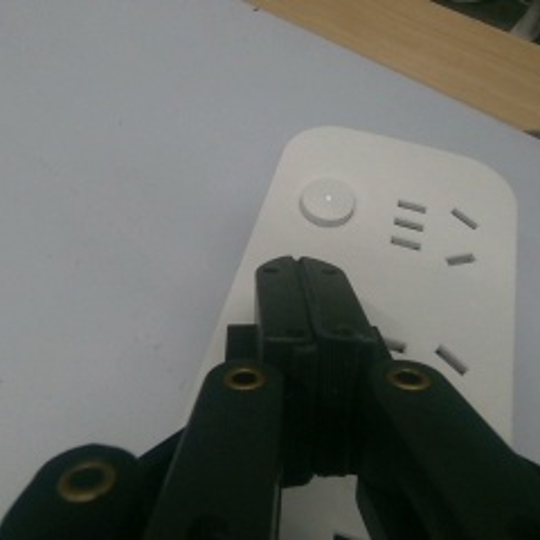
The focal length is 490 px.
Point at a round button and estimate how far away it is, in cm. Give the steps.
Location: (325, 196)
Edges: (309, 185), (344, 220)
Size in the image = sqrt((344 - 309)^2 + (220 - 185)^2) = 49 px
Real size ≈ 1.4 cm
Distance from the camera = focal length * real size / size in the image = 490 * 1.4 / 49 = 14.0 cm
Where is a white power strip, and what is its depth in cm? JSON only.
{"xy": [388, 208], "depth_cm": 13.2}
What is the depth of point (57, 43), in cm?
21.7
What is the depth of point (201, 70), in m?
0.21
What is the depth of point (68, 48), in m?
0.22
